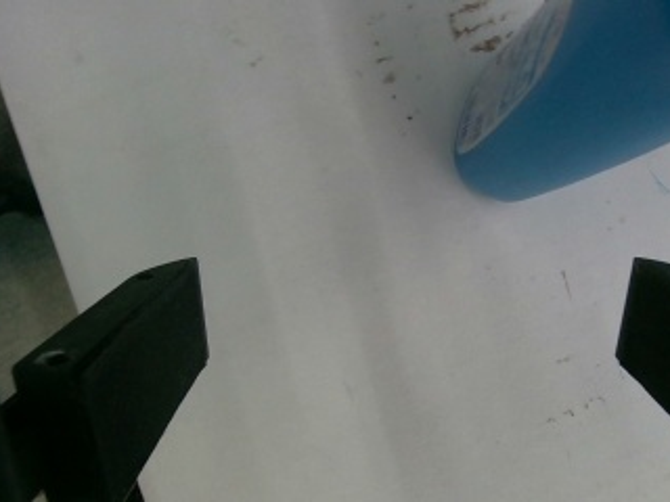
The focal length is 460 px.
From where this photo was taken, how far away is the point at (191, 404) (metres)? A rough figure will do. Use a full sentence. The z-distance from the camera to the point at (191, 404) is 0.23 metres.
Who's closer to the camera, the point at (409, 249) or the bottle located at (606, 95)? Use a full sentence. Between the bottle located at (606, 95) and the point at (409, 249), the nearer to the camera turns out to be the bottle located at (606, 95).
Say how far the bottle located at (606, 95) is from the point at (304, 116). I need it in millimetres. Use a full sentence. The vector from the bottle located at (606, 95) to the point at (304, 116) has a length of 152 millimetres.
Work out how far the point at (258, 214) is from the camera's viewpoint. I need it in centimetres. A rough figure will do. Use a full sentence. From the viewpoint of this photo, the point at (258, 214) is 23 centimetres away.
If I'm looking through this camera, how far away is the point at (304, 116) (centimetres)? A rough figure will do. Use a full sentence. The camera is separated from the point at (304, 116) by 23 centimetres.
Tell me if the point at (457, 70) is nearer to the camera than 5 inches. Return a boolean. False
